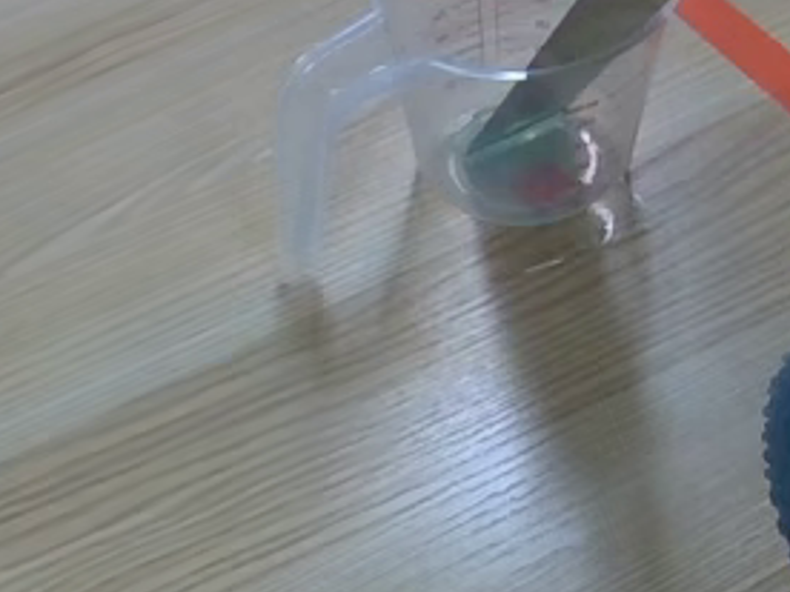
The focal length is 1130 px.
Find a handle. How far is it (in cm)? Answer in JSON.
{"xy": [342, 75], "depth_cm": 34.4}
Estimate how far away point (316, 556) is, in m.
0.339
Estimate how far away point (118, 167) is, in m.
0.447
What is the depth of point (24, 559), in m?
0.357
